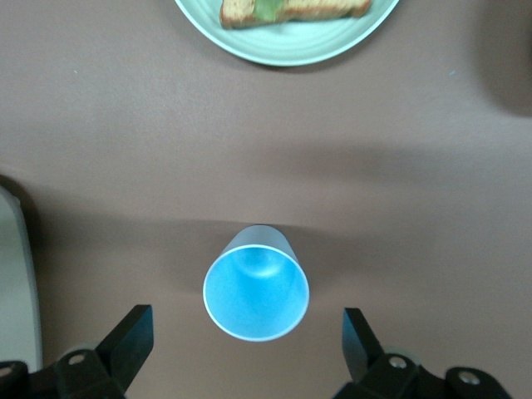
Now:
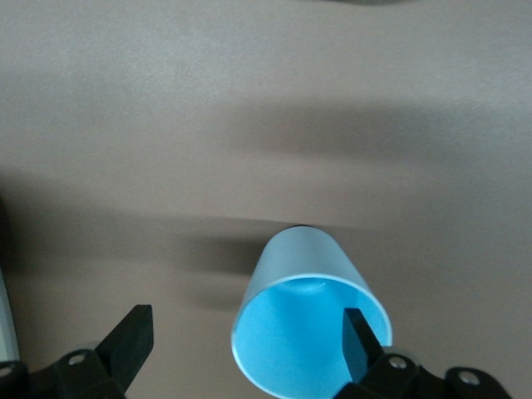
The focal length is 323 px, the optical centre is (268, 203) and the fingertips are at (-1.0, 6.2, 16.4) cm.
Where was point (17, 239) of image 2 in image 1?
[46, 240]
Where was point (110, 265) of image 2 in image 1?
[116, 259]
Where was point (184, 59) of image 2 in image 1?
[173, 109]
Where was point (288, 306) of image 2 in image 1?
[246, 280]
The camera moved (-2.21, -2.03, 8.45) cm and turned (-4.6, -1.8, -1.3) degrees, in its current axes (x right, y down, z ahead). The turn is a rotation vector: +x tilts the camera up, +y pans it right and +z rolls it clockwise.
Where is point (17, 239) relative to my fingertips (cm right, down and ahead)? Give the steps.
In image 1: (46, 240)
Lens distortion: small
Corrected for the turn = (46, 240) rotated by (4.6, 1.8, 1.3) degrees = (61, 209)
Disparity in x = 61 - 17 = 44 px
Pixels from centre = 61 - 268 = -207 px
Depth = (focal length * move right - pixels from centre * move ahead) / disparity = (323 * (-2.21) - (-207) * 8.45) / 44 = (-713.83 - (-1749.15)) / 44 = 1035.32 / 44 = 23.5 cm
Right of the camera: about -18.4 cm
Down from the camera: about 2.7 cm
Offset = (right, down, depth) - fingertips = (-18.4, 2.7, 23.5) - (-1.0, 6.2, 16.4) = (-17.4, -3.5, 7.1) cm
Between the fingers? no
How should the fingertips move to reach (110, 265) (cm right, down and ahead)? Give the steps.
In image 1: (116, 259)
Lens distortion: small
Corrected for the turn = (116, 259) rotated by (4.6, 1.8, 1.3) degrees = (129, 229)
Disparity in y = 229 - 265 = -36 px
Pixels from centre = 229 - 203 = 26 px
Depth = (focal length * move down - pixels from centre * move ahead) / disparity = (323 * (-2.03) - 26 * 8.45) / (-36) = (-655.69 - 219.7) / (-36) = -875.39 / (-36) = 24.3 cm
Right of the camera = (x - centre x) * depth / focal length = (110 - 268) * 24.3 / 323 = -11.9 cm
Down from the camera = (y - centre y) * depth / focal length = (265 - 203) * 24.3 / 323 = 4.7 cm
Offset = (right, down, depth) - fingertips = (-11.9, 4.7, 24.3) - (-1.0, 6.2, 16.4) = (-10.9, -1.5, 7.9) cm
Between the fingers? no
